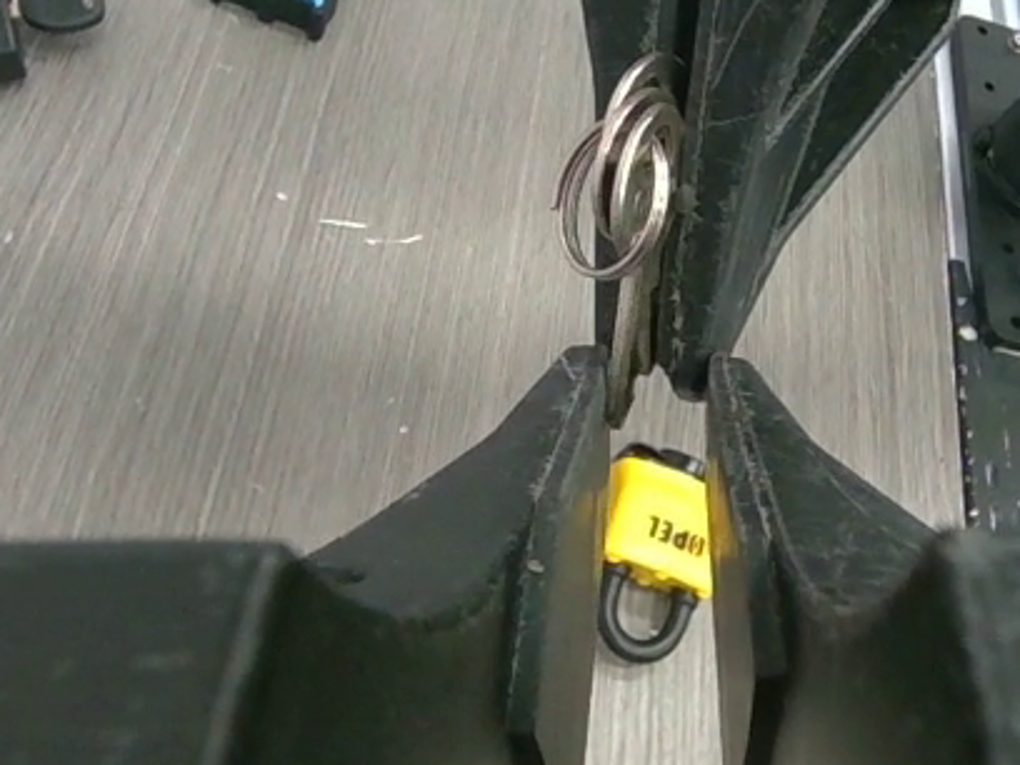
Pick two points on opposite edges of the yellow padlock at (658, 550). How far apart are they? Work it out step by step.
True span ≈ 6.8 cm
Edge pixels: (650, 660), (667, 453)
Span in the image = sqrt((667 - 650)^2 + (660 - 453)^2) = 208 px
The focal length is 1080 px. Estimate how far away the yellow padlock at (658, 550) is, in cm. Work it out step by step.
Distance = focal length * true span / span in the image = 1080 * 6.8 / 208 = 35.3 cm
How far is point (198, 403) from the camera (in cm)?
36.3
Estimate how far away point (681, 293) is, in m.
0.14
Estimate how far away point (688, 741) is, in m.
0.36
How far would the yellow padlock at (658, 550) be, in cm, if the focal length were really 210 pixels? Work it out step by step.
Distance = focal length * true span / span in the image = 210 * 6.8 / 208 = 6.9 cm
